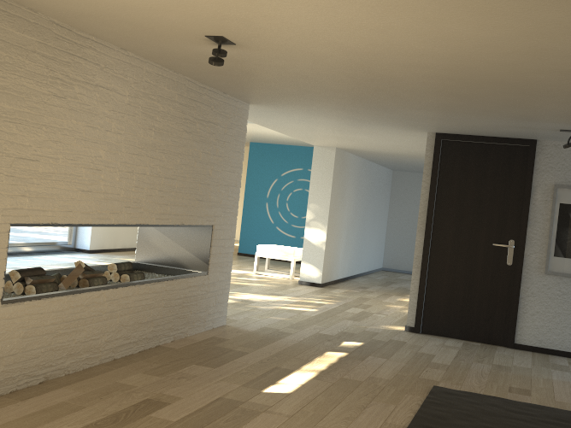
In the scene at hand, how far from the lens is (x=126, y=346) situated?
5.00 metres

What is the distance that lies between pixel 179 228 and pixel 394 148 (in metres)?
4.19

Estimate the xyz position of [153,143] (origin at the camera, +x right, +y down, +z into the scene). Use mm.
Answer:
(-888, -471, 5057)

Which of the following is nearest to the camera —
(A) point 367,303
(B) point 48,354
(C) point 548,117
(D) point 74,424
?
(D) point 74,424

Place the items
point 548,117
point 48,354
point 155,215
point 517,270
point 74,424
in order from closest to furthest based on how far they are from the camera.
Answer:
point 74,424, point 48,354, point 155,215, point 548,117, point 517,270

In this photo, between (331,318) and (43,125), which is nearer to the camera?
(43,125)

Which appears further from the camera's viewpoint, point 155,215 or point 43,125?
point 155,215

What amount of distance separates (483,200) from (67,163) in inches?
174

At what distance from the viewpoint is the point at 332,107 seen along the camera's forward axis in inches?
247

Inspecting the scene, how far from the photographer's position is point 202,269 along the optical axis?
6196 millimetres

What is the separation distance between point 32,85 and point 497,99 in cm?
296

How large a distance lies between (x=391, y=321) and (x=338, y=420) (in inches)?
158

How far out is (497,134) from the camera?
7.02 meters

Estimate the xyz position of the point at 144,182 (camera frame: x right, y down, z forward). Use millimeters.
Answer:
(-936, -210, 5003)

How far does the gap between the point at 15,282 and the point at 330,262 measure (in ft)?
22.4

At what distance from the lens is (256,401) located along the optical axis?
4287 millimetres

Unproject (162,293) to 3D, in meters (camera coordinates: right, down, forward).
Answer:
(-0.88, 0.57, 5.43)

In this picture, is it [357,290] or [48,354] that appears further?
[357,290]

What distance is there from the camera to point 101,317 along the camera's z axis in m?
4.64

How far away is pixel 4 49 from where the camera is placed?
3.54 m

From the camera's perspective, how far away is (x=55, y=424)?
347cm

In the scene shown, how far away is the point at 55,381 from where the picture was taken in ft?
13.8

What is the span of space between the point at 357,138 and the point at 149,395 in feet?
17.6
